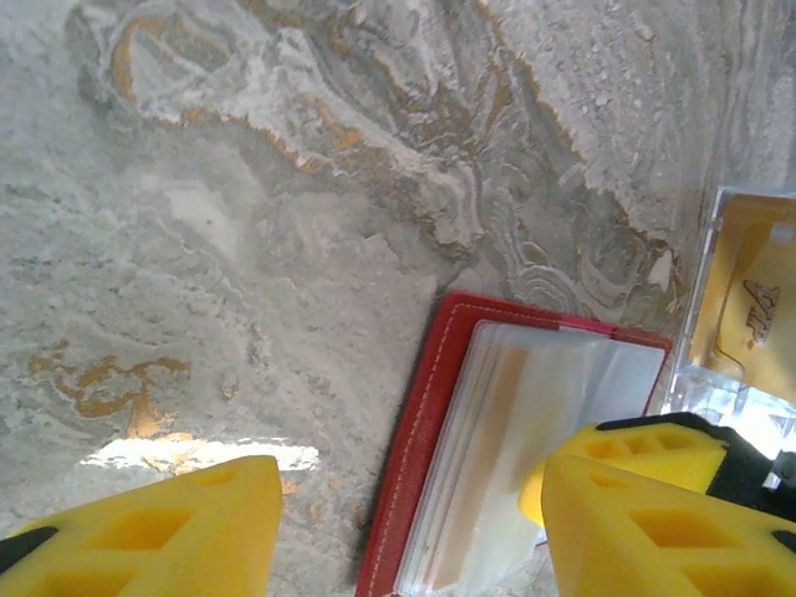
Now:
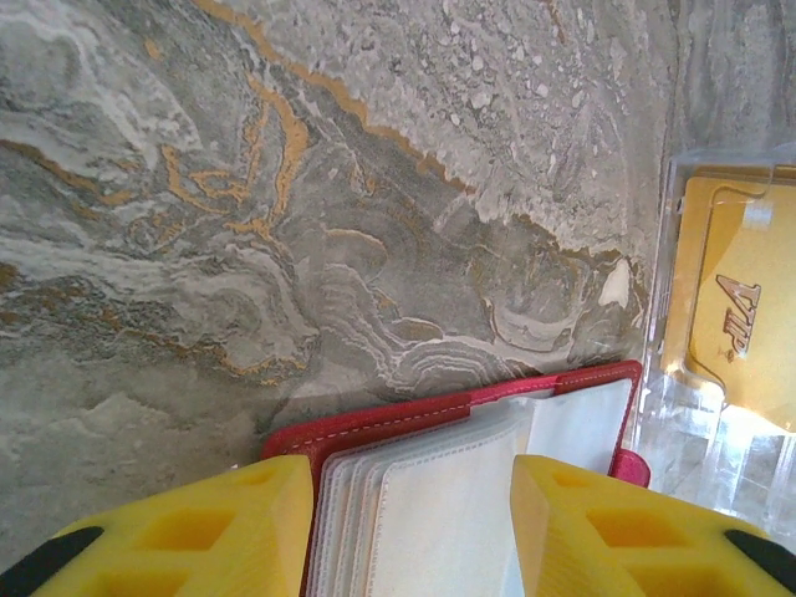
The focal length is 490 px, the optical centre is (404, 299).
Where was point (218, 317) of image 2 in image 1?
[438, 201]
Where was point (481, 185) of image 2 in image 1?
[591, 161]
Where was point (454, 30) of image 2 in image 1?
[595, 50]
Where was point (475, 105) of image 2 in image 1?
[597, 102]
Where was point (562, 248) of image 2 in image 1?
[631, 225]
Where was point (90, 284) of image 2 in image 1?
[387, 156]
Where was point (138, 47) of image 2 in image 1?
[445, 23]
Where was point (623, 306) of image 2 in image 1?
[663, 290]
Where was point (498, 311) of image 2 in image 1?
[583, 260]
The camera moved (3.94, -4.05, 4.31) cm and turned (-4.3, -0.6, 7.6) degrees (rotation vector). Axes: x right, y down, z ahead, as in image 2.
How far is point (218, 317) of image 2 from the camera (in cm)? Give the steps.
In image 1: (438, 201)
Lens distortion: small
Without the rotation = (438, 201) rotated by (4.3, 0.6, -7.6) degrees = (428, 158)
Shift in x = 428 - 218 = 210 px
Pixels from centre = 428 - 404 = 24 px
Depth = (focal length * move right - pixels from centre * move ahead) / shift = (490 * 3.94 - 24 * 4.31) / 210 = (1930.6 - 103.44) / 210 = 1827.16 / 210 = 8.7 cm
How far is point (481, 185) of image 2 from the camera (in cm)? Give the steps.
In image 1: (591, 161)
Lens distortion: small
Without the rotation = (591, 161) rotated by (4.3, 0.6, -7.6) degrees = (579, 95)
Shift in x = 579 - 481 = 98 px
Pixels from centre = 579 - 404 = 175 px
Depth = (focal length * move right - pixels from centre * move ahead) / shift = (490 * 3.94 - 175 * 4.31) / 98 = (1930.6 - 754.25) / 98 = 1176.35 / 98 = 12.0 cm
